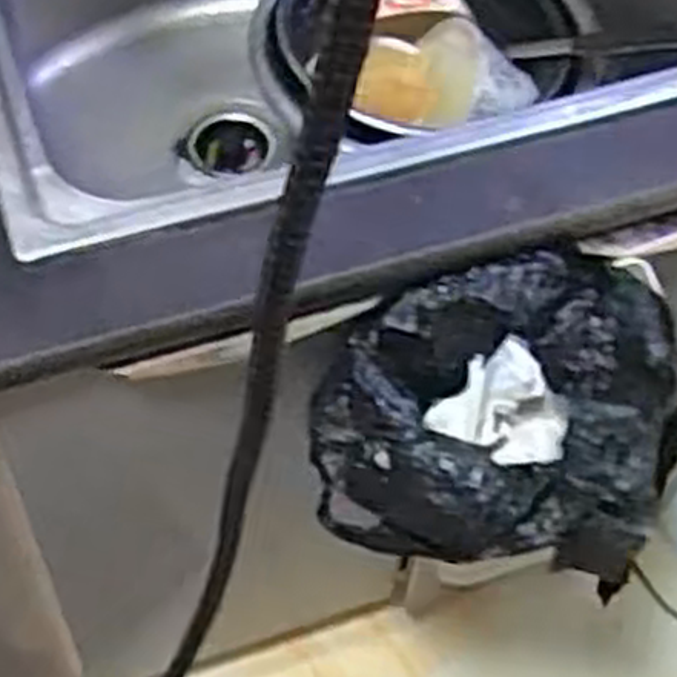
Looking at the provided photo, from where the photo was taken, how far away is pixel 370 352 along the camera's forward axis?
0.779 m

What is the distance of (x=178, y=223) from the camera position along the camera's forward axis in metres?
0.733

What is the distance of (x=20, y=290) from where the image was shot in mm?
754

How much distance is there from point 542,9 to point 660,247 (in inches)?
13.00

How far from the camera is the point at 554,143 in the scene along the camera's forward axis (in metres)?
0.805

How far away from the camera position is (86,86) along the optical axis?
110.7 centimetres

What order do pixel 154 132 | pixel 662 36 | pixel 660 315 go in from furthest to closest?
pixel 154 132, pixel 662 36, pixel 660 315

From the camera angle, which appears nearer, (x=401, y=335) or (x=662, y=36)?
(x=401, y=335)

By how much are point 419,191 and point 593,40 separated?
0.967ft

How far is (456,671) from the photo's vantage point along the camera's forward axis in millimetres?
1370

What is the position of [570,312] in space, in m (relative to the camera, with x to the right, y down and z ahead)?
(0.153, -0.019, 0.797)

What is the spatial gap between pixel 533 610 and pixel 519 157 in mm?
752

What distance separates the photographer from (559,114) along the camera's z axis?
816 mm

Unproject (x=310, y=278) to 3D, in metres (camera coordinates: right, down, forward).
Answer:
(-0.017, -0.038, 0.730)

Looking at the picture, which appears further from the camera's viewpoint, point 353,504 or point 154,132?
point 154,132

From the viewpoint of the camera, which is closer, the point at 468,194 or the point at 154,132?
the point at 468,194

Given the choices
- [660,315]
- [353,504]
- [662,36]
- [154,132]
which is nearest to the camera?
[660,315]

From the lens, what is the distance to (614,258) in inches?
31.65

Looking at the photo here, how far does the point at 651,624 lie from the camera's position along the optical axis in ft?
4.588

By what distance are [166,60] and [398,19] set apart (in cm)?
25.2

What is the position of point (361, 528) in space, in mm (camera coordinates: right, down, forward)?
(15, 127, 819)

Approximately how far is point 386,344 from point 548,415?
0.117 metres

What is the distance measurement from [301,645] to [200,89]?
63.9 centimetres
